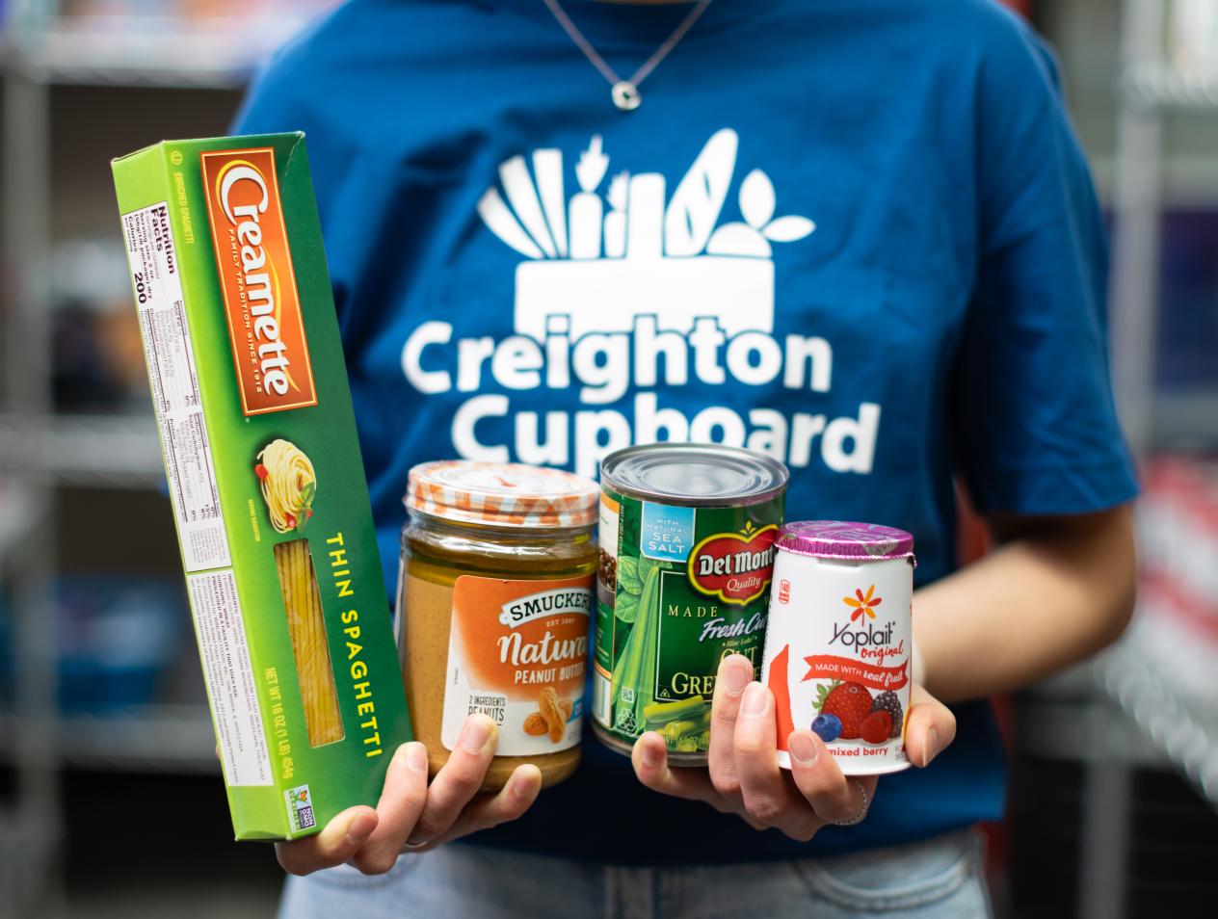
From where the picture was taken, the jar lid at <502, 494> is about 72 cm away.
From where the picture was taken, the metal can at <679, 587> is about 72 cm away.
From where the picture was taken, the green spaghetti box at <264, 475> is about 71 cm away.
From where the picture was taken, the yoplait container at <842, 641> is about 71 cm away.
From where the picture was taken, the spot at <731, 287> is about 83 cm away.
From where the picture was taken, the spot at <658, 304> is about 83 cm away.
